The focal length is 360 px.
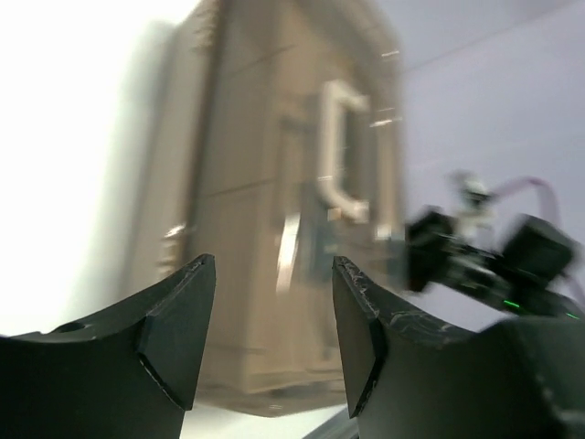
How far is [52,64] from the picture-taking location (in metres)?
0.337

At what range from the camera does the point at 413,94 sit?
2.869 ft

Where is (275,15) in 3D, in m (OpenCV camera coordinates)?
(-0.008, -0.165, 0.282)

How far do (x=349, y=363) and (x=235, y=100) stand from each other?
249 millimetres

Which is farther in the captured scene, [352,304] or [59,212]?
[59,212]

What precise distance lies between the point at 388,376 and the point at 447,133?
2.856ft

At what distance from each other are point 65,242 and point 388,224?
30.6 cm

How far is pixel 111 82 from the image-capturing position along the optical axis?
0.379 meters

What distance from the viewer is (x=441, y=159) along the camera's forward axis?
0.835 m

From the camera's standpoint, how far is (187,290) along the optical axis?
0.107m

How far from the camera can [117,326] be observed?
0.075m

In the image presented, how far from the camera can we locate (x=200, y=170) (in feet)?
0.940

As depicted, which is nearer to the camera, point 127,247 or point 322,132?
point 322,132

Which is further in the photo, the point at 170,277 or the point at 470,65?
the point at 470,65

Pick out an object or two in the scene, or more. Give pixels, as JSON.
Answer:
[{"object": "blurred toolbox", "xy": [275, 201]}]

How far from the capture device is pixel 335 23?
1.093 feet

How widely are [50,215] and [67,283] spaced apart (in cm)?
6.3

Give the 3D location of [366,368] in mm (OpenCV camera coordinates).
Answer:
(19, 34, 84)
